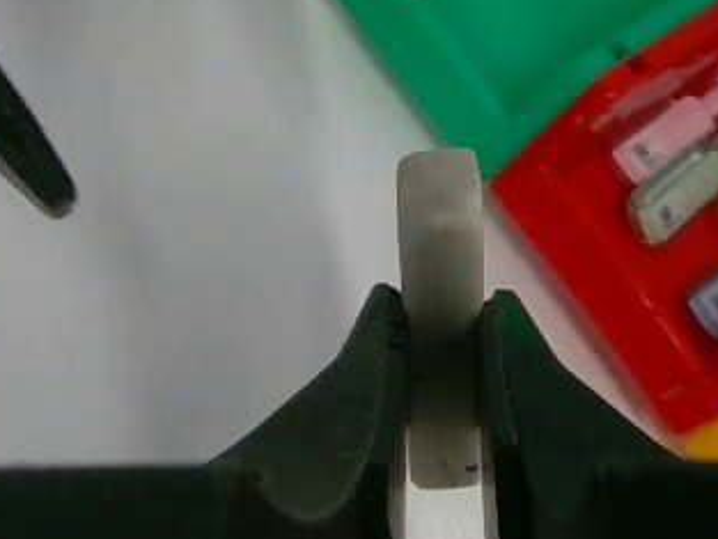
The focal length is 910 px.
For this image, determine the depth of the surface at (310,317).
Around 0.36 m

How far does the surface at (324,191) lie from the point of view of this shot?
Around 0.37 m

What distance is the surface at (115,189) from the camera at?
Around 0.37 m

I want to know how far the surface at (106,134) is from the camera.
Around 0.38 m

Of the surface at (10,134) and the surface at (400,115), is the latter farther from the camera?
Yes

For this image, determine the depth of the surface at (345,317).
Around 0.36 m

